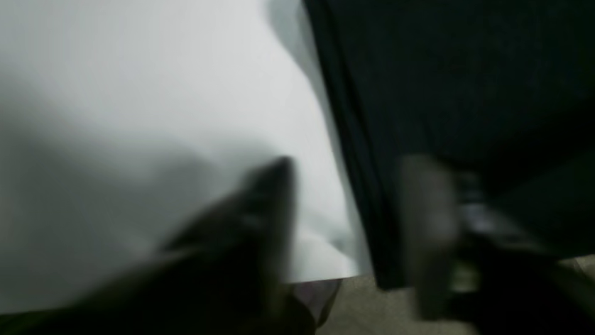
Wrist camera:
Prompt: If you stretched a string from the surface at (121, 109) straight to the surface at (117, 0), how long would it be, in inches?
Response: ~2.4 inches

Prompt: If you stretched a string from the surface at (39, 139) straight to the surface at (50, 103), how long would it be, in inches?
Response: ~1.0 inches

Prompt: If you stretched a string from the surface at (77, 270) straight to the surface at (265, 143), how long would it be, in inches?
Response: ~6.5 inches

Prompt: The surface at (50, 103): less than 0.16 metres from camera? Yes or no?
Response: no

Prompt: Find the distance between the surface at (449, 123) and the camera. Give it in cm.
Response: ~16.7 centimetres

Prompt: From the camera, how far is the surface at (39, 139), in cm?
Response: ~27.1 centimetres

